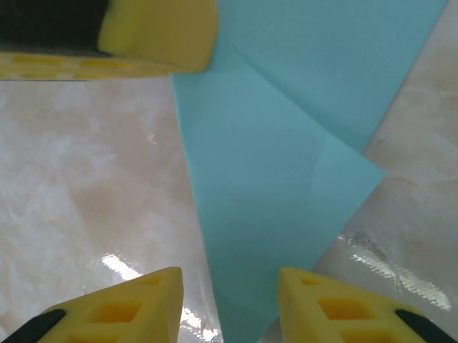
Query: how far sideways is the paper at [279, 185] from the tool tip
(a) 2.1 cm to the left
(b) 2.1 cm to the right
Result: (b)
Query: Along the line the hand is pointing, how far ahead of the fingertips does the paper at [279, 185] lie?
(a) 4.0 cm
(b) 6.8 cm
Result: (a)
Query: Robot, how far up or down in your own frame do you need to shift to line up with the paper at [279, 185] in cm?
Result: 1.5 cm up
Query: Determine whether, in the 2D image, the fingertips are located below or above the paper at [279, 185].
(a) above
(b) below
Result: (b)
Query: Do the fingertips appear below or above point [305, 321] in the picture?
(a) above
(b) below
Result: (a)
